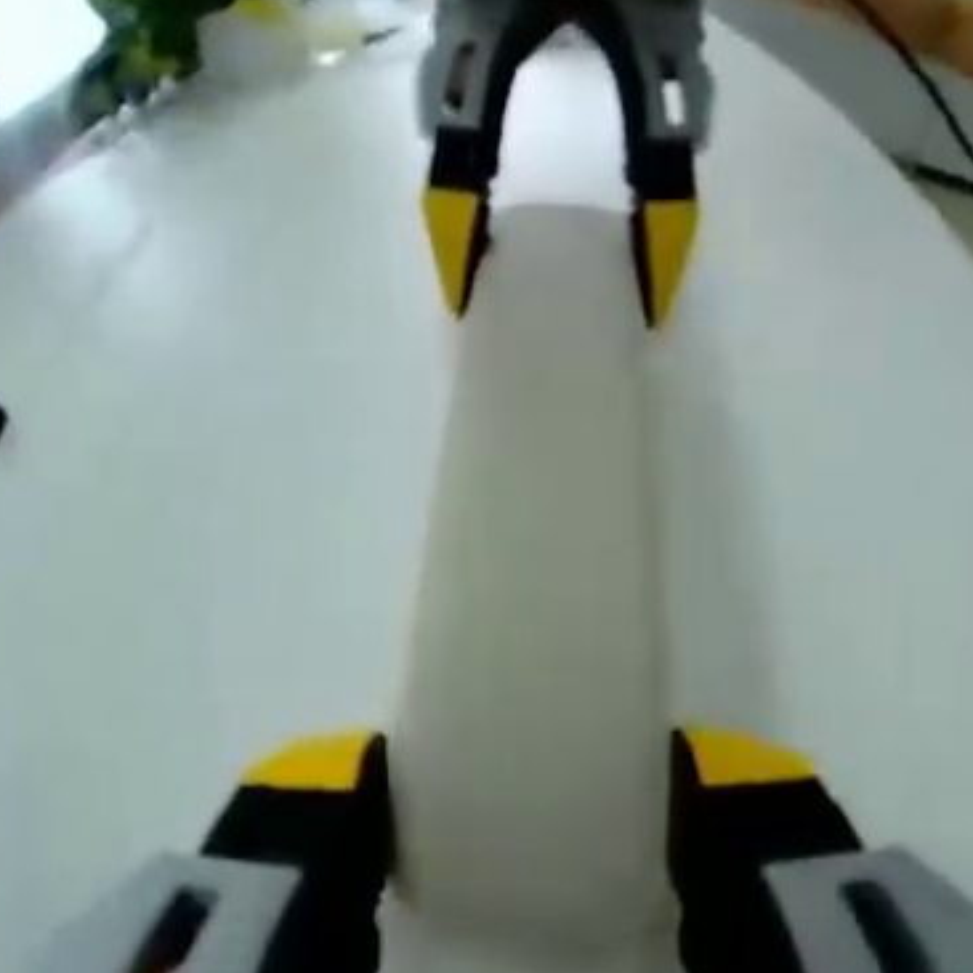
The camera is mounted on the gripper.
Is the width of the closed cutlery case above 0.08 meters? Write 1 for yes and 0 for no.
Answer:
0
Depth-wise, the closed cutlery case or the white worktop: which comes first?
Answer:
the closed cutlery case
